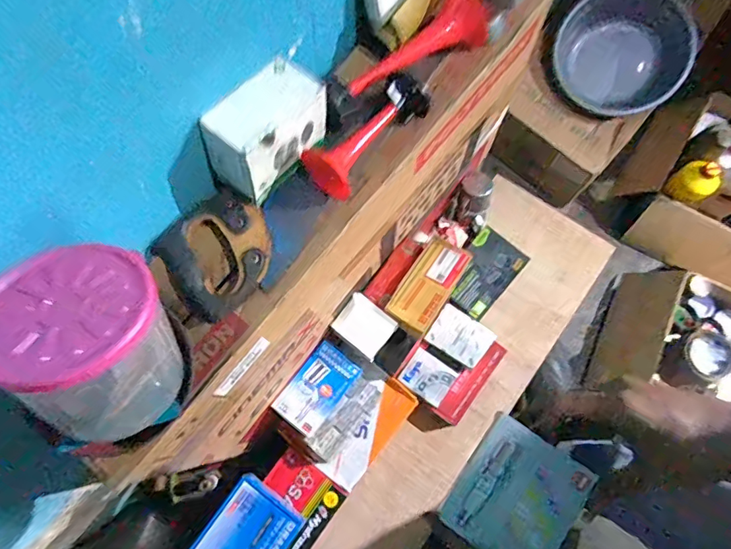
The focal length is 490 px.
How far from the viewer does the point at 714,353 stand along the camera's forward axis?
106.4 cm

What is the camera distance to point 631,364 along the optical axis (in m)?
1.183

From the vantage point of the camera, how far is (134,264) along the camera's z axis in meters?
0.401

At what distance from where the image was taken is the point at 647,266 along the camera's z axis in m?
1.289

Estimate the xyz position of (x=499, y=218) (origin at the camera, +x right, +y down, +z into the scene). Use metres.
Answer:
(0.292, -0.123, 1.077)

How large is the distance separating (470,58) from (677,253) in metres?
0.992

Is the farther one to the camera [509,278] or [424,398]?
[509,278]

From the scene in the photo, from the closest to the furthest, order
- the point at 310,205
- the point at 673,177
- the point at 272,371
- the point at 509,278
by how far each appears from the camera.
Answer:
the point at 310,205 → the point at 272,371 → the point at 509,278 → the point at 673,177

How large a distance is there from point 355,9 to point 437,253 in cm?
41.4

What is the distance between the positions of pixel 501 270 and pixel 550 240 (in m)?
0.143

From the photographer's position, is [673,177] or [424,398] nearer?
[424,398]

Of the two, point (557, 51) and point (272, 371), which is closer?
point (272, 371)

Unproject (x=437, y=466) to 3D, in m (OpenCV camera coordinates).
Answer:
(0.148, 0.397, 1.022)

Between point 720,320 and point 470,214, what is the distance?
658 mm

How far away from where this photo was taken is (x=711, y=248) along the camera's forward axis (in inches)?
48.86

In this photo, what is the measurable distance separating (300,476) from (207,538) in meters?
0.207

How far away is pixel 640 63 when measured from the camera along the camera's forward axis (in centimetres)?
113.8

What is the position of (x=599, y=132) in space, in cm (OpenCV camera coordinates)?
(57.6, -34.8, 121.5)

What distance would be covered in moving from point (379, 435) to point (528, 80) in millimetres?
865

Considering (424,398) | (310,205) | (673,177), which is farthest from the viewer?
(673,177)

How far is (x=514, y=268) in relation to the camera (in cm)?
107.2

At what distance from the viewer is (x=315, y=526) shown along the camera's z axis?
2.944ft

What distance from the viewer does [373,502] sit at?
102.3 centimetres
